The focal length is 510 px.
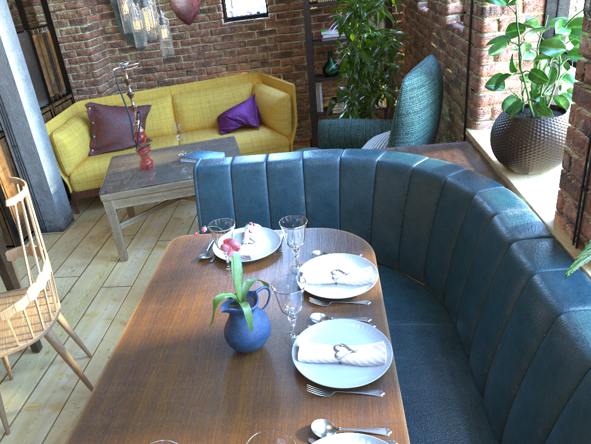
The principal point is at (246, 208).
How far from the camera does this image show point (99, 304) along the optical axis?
9.71ft

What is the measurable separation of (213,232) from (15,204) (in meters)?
0.76

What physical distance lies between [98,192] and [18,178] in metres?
2.10

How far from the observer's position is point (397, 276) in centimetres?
221

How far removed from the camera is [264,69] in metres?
4.69

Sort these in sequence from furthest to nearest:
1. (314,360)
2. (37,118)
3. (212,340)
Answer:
(37,118) > (212,340) > (314,360)

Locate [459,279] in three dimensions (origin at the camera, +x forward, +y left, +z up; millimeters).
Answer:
(1843, -771, -256)

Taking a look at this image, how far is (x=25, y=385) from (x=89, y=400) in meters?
1.27

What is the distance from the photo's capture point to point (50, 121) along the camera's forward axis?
4.02 metres

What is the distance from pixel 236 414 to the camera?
126cm

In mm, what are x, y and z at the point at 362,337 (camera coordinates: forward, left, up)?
(1441, -328, -365)

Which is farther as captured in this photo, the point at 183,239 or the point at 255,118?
the point at 255,118

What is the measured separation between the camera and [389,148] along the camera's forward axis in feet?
7.93

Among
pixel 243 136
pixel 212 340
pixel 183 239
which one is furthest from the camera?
pixel 243 136

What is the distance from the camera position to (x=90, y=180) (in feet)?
13.4

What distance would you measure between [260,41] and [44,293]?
3268 mm

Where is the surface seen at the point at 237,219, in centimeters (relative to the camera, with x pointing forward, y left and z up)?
(244, 5, -5)

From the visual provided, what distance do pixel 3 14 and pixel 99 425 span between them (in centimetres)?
303

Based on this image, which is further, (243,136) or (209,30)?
(209,30)

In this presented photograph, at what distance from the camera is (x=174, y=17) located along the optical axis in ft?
15.1

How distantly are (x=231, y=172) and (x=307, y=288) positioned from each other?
2.91 feet

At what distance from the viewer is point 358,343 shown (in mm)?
1425

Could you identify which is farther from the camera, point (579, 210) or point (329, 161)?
point (329, 161)
